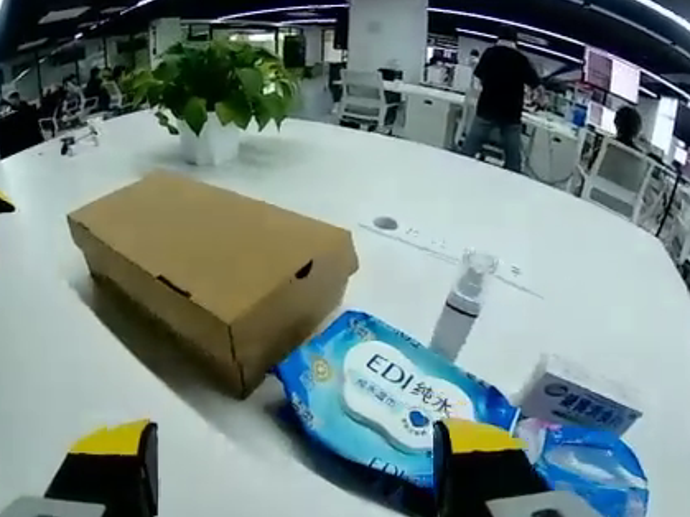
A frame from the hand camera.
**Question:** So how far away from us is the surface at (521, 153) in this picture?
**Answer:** 2.484 m

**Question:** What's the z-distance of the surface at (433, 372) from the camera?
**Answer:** 0.258 m

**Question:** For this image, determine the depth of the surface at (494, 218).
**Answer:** 0.615 m

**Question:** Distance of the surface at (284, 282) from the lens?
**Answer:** 0.249 m

